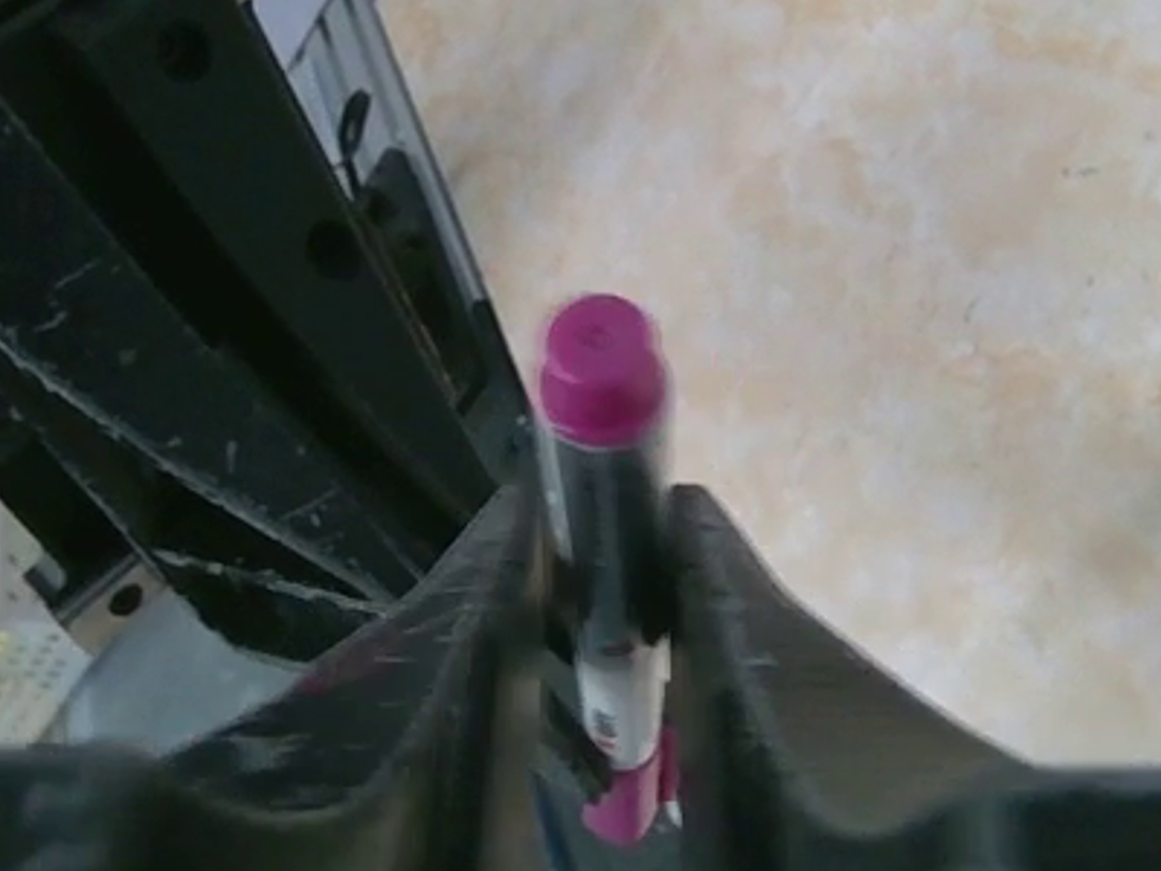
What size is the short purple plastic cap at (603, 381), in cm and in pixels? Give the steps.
True size ~ 1.2 cm
Opposite edges: (603, 294), (603, 448)
Size in pixels = 448 - 294 = 154 px
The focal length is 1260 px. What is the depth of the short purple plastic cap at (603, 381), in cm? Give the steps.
Depth = focal length * true size / size in pixels = 1260 * 1.2 / 154 = 9.8 cm
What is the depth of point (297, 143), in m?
0.17
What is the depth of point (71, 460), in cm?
18.0
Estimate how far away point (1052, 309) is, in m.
0.36
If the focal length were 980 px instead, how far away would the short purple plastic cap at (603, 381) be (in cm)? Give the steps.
Depth = focal length * true size / size in pixels = 980 * 1.2 / 154 = 7.6 cm
